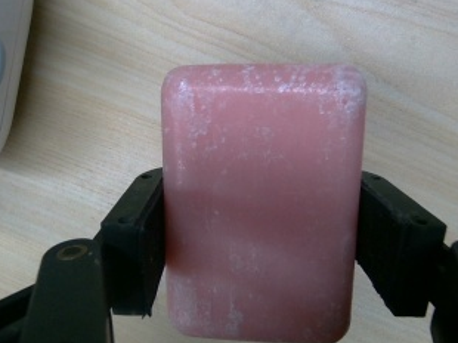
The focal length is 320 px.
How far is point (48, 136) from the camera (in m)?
0.16
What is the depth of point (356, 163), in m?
0.08
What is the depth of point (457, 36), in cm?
13.0
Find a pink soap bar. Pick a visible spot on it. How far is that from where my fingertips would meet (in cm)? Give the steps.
Where the fingertips would meet: pixel (255, 190), depth: about 11.2 cm
Pink soap bar: pixel (263, 120), depth: about 7.6 cm
Forward = object depth - fingertip depth = 7.6 - 11.2 = -3.6 cm
Right of the fingertips: about -0.1 cm
Down from the fingertips: about -1.9 cm
Straight-line distance = sqrt(forward^2 + right^2 + down^2) = sqrt((-3.6)^2 + (-0.1)^2 + (-1.9)^2) = 4.1 cm
